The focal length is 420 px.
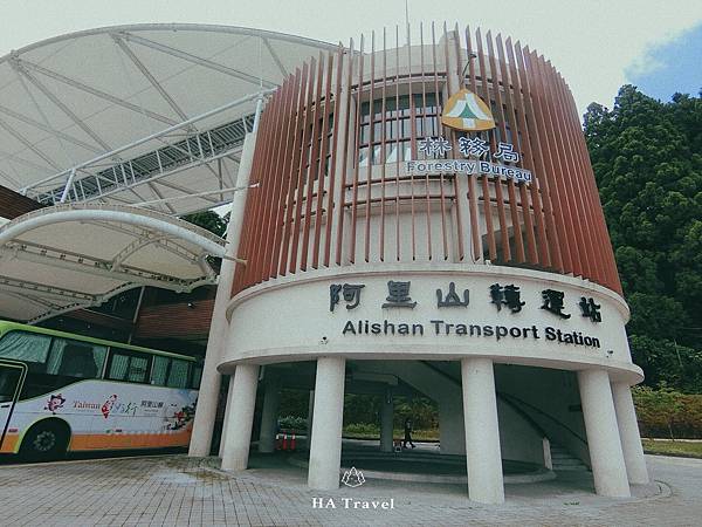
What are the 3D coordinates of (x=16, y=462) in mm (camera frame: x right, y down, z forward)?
(-9495, 5637, 11891)

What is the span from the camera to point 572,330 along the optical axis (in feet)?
37.1

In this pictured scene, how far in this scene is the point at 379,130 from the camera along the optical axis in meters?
15.1

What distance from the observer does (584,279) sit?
12.4 m

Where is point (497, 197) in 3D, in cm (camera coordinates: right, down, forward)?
(437, -197, 1245)

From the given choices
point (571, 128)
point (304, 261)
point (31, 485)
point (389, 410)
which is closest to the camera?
point (31, 485)

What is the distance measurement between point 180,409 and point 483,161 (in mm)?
14212

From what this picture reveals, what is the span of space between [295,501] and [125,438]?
8.20m

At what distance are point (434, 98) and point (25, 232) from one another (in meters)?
15.7

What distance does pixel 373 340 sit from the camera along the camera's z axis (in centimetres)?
1089

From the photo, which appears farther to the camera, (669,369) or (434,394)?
(669,369)

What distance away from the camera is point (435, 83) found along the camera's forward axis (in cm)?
1434

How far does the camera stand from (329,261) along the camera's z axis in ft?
40.9

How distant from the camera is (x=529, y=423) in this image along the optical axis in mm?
16922

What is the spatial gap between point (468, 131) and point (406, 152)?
2.08 m

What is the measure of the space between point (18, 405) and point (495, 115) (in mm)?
16874

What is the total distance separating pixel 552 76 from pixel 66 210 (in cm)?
1829

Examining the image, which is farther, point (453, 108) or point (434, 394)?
point (434, 394)

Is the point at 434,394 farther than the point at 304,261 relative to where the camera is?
Yes

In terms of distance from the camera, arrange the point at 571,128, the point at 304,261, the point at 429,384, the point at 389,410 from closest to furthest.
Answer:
1. the point at 304,261
2. the point at 571,128
3. the point at 429,384
4. the point at 389,410

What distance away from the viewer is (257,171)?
56.5ft

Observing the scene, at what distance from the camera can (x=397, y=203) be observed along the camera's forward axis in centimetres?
1263

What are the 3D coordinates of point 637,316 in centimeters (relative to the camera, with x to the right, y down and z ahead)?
(2302, 428, 3366)
